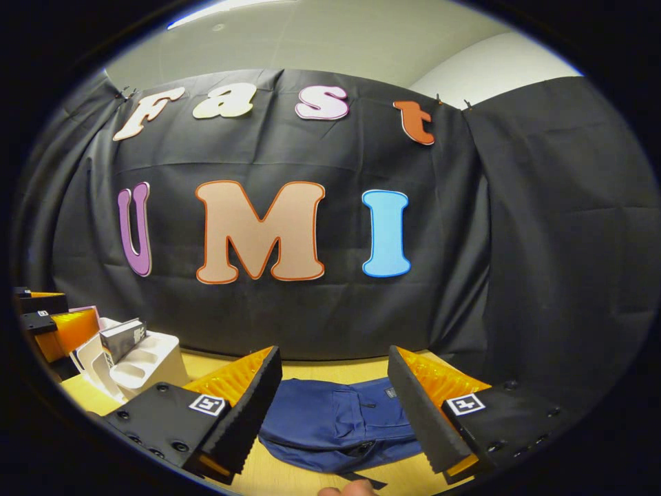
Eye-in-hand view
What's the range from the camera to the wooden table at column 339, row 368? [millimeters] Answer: 485 mm.
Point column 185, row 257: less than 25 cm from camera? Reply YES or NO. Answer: NO.
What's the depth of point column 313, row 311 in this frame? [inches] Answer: 19.2 in.
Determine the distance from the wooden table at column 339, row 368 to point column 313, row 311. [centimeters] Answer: 19.5 cm.
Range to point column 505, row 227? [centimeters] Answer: 49.3 cm.
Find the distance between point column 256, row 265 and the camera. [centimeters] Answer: 44.7 cm.
